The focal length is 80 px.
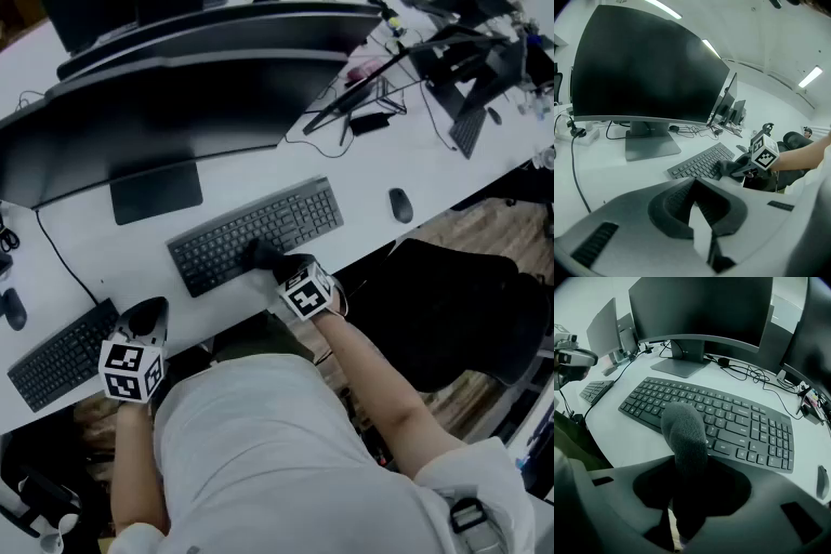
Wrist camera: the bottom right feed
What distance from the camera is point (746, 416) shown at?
139 mm

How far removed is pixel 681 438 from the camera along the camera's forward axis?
3.54 inches

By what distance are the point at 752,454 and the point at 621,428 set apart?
0.26m

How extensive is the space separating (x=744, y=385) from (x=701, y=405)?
0.629ft

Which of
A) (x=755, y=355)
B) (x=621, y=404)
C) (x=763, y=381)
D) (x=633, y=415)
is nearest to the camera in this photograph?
(x=633, y=415)

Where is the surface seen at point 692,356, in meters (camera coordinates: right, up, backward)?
(-0.001, 0.254, -0.306)

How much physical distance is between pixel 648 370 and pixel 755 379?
0.45 m

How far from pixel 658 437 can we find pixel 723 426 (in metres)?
0.11

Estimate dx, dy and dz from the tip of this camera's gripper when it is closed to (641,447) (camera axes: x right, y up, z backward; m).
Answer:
(-0.083, -0.003, -0.019)

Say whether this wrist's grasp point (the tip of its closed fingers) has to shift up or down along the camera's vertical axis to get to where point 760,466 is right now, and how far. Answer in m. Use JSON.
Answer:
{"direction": "down", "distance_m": 0.027}

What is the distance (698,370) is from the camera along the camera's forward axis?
0.28m

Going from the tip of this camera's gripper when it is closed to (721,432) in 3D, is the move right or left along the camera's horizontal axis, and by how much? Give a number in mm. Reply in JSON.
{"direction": "right", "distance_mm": 54}

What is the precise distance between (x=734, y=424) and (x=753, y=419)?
0.04 m

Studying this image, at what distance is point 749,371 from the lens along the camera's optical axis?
0.30 meters

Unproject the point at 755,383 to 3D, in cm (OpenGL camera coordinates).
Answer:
(23.2, 11.7, -24.7)

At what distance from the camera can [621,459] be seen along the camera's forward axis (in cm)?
11.2

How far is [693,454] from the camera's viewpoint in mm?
79

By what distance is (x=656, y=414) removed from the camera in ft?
0.50

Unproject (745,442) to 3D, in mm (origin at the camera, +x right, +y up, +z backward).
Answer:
(85, -43, -116)

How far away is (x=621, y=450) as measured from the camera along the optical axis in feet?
0.40

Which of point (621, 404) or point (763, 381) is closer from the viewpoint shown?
point (621, 404)

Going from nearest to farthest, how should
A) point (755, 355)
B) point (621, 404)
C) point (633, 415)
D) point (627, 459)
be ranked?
point (627, 459) < point (633, 415) < point (621, 404) < point (755, 355)

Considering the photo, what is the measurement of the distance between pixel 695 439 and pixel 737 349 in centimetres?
49.0

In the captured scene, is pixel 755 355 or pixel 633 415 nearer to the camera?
pixel 633 415

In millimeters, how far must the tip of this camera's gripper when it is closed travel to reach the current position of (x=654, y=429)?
73

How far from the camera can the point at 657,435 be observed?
0.447 feet

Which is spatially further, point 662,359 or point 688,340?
point 662,359
